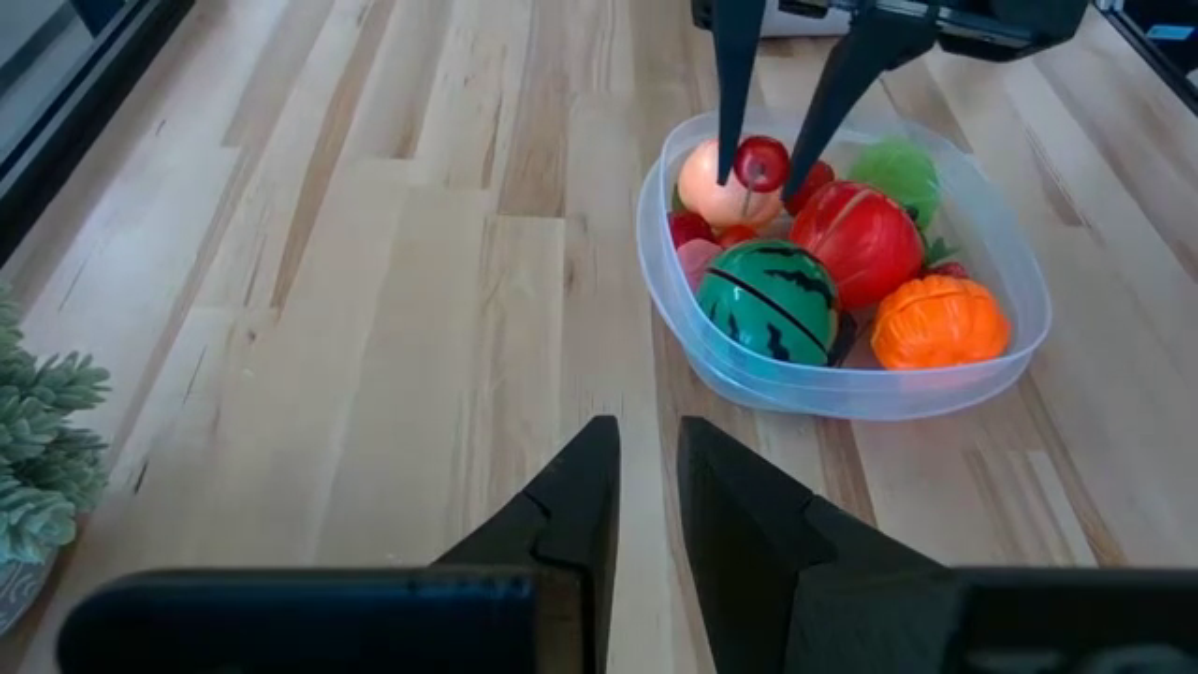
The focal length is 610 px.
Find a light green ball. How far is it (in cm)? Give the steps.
Location: (895, 167)
Edge pixels: (864, 149), (938, 200)
Span in the image = √((938 − 864)² + (200 − 149)²) = 90 px
True span ≈ 4.4 cm
Depth = focal length × true span / span in the image = 610 × 4.4 / 90 = 29.8 cm
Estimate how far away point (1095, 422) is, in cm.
27.9
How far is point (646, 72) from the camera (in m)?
0.42
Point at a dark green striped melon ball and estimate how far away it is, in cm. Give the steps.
Location: (768, 291)
Edge pixels: (701, 287), (837, 310)
Span in the image = √((837 − 701)² + (310 − 287)²) = 138 px
True span ≈ 5.7 cm
Depth = focal length × true span / span in the image = 610 × 5.7 / 138 = 25.2 cm
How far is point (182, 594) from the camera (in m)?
0.04
